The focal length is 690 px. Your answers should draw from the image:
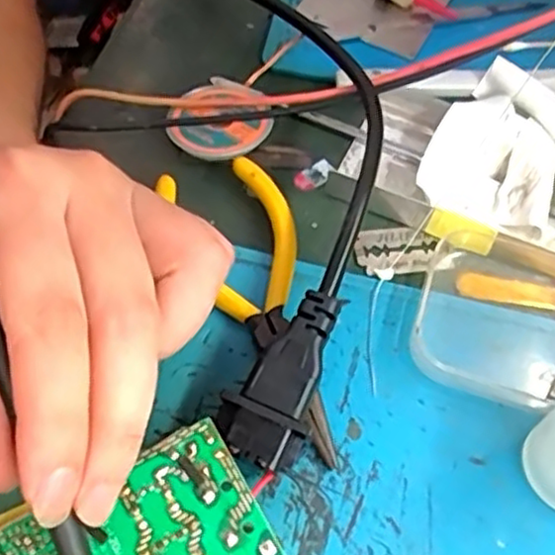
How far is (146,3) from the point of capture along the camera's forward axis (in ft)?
1.174

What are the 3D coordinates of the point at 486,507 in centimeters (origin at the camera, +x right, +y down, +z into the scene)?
(6.9, 7.6, 23.0)

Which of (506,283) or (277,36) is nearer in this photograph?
(506,283)

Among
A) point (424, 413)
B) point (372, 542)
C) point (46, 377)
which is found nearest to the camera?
point (46, 377)

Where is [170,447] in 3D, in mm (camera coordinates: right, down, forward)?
(-32, 51, 209)

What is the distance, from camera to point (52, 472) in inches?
6.52

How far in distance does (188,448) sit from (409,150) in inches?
6.81

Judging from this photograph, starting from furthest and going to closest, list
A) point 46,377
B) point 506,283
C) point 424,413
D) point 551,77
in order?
point 551,77, point 506,283, point 424,413, point 46,377

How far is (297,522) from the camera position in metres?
0.223

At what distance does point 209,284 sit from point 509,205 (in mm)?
157

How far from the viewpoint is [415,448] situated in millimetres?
239

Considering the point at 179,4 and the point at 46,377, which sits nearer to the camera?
the point at 46,377

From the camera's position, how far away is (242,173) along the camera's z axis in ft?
0.946

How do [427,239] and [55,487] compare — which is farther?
[427,239]

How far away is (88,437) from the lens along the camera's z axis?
173 mm

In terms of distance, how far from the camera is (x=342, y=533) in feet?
0.731

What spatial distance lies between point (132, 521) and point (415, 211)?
6.74 inches

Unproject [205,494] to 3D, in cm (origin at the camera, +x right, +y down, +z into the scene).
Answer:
(-2.1, 6.3, 20.3)

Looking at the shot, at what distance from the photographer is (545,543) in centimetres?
22.5

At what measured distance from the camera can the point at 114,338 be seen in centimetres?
17.6

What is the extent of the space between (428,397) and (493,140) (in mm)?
124

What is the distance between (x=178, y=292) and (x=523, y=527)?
138 mm
